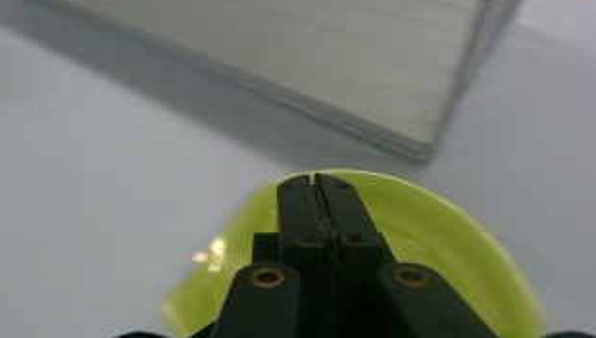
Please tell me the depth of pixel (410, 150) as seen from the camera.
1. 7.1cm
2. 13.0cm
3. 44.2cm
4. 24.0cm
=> 4. 24.0cm
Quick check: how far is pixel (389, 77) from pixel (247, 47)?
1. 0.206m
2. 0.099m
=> 2. 0.099m
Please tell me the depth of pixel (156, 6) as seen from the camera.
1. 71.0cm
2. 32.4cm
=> 2. 32.4cm
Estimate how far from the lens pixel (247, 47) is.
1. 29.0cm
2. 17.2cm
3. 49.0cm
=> 1. 29.0cm
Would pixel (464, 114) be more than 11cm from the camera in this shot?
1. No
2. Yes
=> 2. Yes
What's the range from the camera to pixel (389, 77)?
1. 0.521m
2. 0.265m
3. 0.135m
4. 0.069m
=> 2. 0.265m
